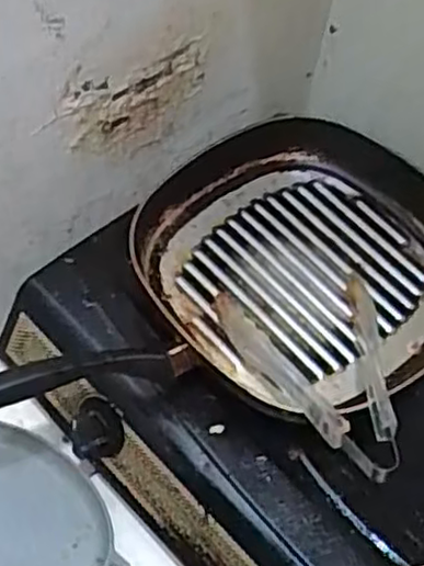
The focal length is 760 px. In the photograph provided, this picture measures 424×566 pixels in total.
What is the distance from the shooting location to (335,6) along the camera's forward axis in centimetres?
77.9

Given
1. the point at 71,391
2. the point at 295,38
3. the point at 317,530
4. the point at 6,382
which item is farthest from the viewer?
the point at 295,38

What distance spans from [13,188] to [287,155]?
25.4cm

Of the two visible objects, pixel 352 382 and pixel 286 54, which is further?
pixel 286 54

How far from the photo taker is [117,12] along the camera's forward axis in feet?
1.923

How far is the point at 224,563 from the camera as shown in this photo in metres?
0.591

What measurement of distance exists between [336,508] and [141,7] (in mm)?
410

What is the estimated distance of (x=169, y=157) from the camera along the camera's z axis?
2.496ft

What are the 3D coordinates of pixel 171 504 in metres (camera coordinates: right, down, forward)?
(-0.033, 0.182, 0.610)

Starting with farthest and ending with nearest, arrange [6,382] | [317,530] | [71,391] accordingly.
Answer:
[71,391] > [317,530] > [6,382]

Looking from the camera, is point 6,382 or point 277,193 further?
point 277,193

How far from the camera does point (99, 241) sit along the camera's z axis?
701mm

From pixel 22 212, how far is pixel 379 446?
35.9 centimetres

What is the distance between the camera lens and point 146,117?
2.271 feet

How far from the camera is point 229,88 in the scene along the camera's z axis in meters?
0.761

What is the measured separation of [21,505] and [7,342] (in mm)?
150

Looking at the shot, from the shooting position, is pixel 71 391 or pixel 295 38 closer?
pixel 71 391

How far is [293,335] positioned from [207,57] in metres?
0.261

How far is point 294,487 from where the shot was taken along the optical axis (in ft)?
1.923

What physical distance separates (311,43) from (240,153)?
7.23 inches

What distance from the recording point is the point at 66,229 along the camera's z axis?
2.370 ft

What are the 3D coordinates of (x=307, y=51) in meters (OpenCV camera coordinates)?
(0.096, -0.234, 0.814)

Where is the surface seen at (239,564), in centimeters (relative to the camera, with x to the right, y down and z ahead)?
(2.2, 22.4, 58.5)
